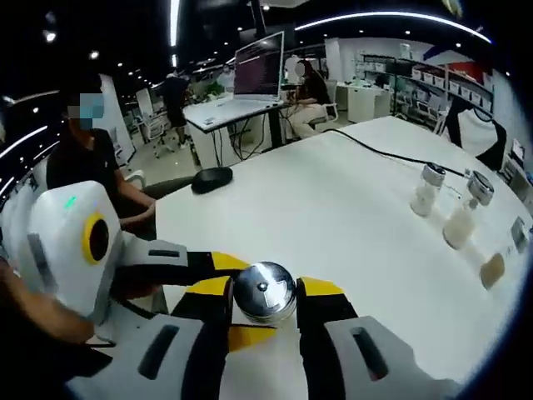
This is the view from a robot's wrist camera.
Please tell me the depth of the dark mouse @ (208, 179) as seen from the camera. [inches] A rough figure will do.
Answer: 15 inches
